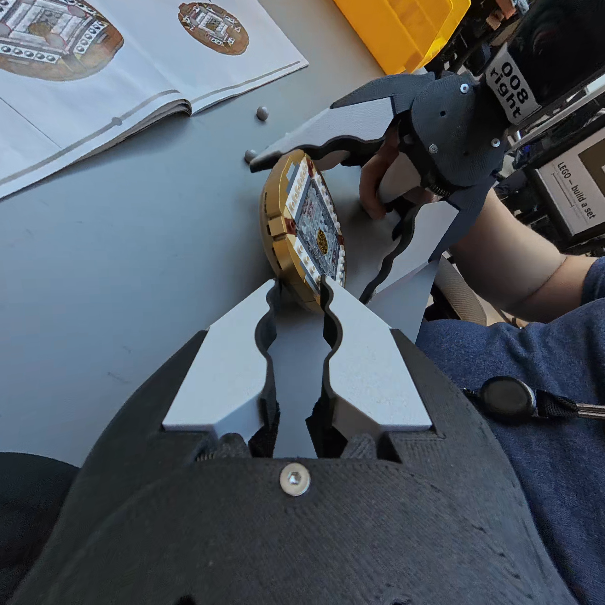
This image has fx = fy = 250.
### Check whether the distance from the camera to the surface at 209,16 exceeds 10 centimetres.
yes

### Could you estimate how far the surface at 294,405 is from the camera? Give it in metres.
0.164 metres

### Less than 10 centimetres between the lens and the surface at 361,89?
no

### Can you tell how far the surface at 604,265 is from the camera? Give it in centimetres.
29.4 centimetres

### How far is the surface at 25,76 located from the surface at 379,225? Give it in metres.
0.273 metres

